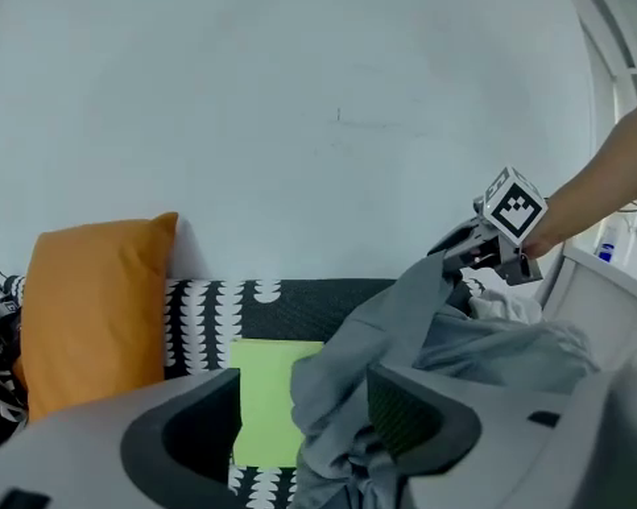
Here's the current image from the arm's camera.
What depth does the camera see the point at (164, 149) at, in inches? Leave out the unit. 10.1
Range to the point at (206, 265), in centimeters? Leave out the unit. 33.4
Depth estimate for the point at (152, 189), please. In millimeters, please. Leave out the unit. 273
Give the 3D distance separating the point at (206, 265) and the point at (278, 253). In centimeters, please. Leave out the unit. 13.8
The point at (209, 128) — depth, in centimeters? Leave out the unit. 26.2
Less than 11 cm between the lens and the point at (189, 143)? no
